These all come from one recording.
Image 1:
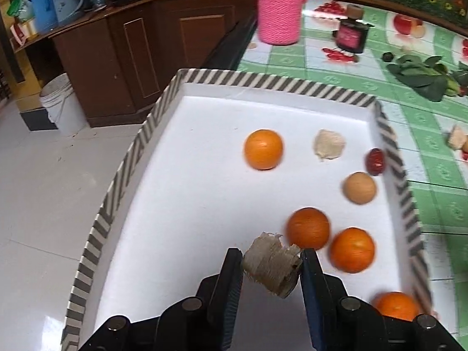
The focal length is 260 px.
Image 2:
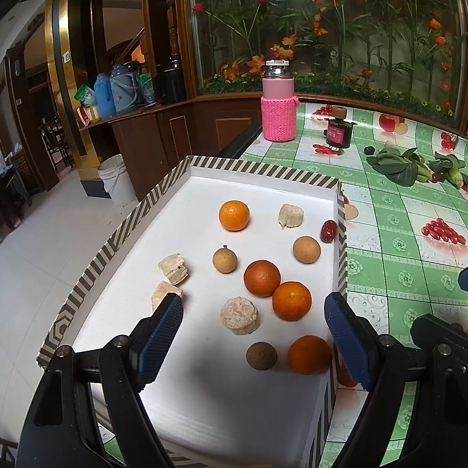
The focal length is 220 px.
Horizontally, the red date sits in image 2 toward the right.
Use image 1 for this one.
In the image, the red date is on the right.
